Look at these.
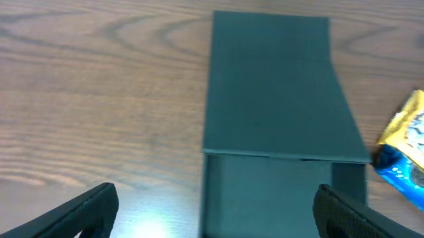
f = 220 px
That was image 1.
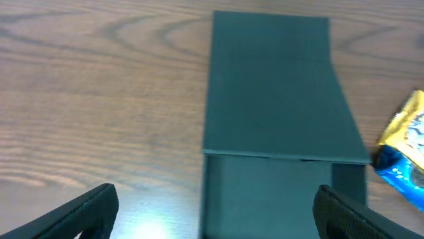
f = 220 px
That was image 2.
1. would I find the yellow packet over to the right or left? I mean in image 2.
right
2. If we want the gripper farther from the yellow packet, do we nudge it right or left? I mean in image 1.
left
